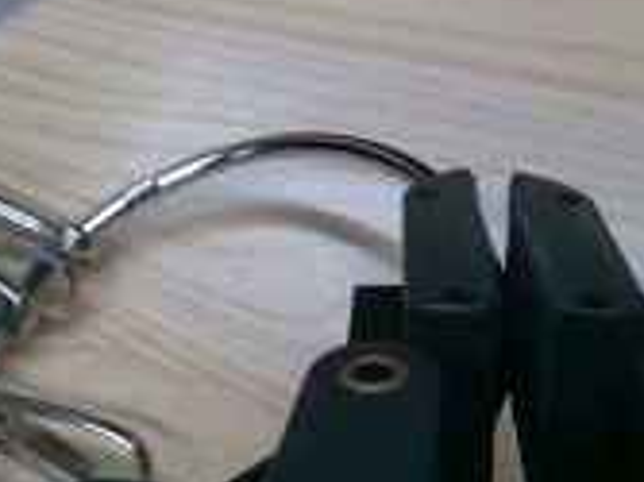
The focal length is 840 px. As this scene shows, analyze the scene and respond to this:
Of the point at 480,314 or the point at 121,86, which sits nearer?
the point at 480,314

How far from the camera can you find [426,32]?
0.158 meters

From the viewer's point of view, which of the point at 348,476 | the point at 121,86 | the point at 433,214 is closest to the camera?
the point at 348,476

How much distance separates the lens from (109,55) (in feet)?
0.552

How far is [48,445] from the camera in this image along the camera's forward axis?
0.135m

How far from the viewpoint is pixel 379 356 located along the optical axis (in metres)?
0.077

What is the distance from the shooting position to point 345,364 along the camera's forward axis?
0.250 feet

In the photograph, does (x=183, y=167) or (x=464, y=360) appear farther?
(x=183, y=167)

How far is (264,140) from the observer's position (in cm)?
15.2

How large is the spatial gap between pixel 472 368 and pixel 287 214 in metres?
0.070

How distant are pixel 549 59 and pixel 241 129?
58 millimetres

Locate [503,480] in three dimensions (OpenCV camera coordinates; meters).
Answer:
(0.025, 0.033, 0.114)

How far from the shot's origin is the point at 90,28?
0.172 m

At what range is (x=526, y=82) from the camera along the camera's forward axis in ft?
0.490

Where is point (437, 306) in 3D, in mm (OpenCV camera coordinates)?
(11, 6, 81)

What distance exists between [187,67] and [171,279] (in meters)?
0.044

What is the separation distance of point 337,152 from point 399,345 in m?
0.076

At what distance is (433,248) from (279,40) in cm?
8.5

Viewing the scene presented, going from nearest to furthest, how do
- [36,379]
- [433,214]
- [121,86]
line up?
1. [433,214]
2. [36,379]
3. [121,86]

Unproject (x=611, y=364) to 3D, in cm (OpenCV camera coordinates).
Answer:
(2.7, 1.2, 7.6)

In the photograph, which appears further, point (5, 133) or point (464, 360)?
point (5, 133)

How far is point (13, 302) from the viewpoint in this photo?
5.65 inches

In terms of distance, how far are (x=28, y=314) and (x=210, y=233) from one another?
0.032 m
